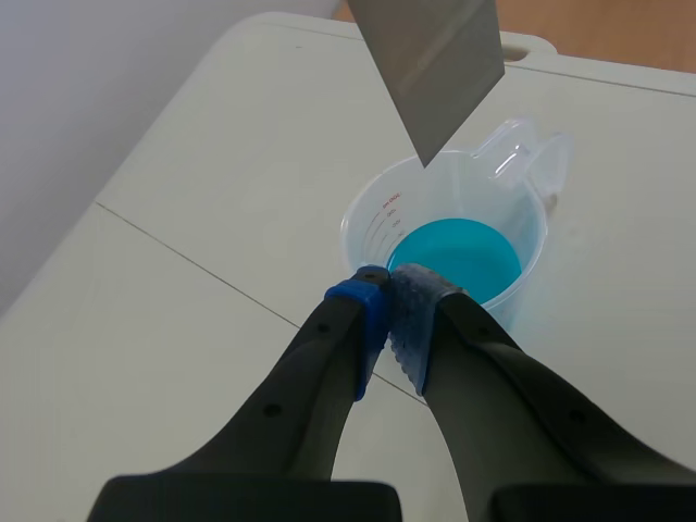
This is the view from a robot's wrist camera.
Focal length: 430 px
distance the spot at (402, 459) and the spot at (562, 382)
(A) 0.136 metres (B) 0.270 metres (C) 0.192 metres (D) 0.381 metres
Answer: (C) 0.192 metres
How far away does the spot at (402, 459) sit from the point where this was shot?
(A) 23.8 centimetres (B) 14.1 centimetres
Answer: (A) 23.8 centimetres
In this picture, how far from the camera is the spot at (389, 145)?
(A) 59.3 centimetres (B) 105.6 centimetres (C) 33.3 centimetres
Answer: (C) 33.3 centimetres
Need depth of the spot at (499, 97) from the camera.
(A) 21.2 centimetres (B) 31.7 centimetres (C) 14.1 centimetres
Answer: (B) 31.7 centimetres
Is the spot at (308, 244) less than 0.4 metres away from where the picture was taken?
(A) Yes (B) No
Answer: (A) Yes
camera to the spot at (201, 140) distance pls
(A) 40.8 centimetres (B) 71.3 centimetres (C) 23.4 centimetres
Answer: (A) 40.8 centimetres
